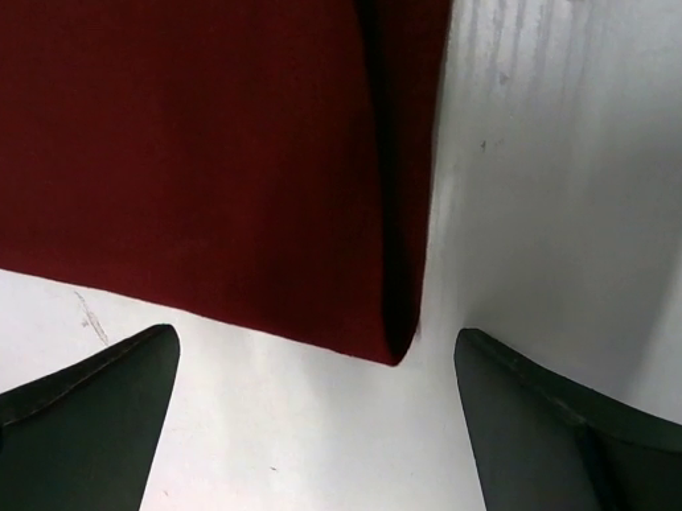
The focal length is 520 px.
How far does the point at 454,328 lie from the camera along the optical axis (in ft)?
0.49

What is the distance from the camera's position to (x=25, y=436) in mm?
76

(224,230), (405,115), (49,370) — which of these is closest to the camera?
(405,115)

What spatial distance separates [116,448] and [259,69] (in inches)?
3.91

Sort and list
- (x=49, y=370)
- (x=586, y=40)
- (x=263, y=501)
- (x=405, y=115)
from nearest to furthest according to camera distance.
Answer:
(x=586, y=40), (x=405, y=115), (x=263, y=501), (x=49, y=370)

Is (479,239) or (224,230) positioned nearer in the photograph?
(479,239)

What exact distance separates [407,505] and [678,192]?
14.1 centimetres

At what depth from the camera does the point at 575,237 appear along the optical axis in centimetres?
12.4

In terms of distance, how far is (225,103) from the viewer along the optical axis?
0.15 m

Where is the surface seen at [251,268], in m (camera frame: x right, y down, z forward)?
(-0.029, 0.004, 0.169)

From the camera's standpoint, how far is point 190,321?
0.20 metres

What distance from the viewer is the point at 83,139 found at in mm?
179

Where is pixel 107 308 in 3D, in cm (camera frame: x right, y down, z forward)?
(-10.1, 2.3, 22.1)

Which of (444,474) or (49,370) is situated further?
(49,370)

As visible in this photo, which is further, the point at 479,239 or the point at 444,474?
the point at 444,474

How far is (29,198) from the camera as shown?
20.7 centimetres

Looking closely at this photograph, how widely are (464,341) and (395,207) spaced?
4.1 centimetres

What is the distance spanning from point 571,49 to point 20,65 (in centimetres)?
17.5

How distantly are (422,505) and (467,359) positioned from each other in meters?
0.08

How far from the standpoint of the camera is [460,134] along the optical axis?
127mm

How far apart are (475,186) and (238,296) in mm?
89

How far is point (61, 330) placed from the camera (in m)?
0.25

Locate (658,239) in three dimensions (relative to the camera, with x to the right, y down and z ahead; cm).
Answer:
(7.2, -0.4, 11.7)
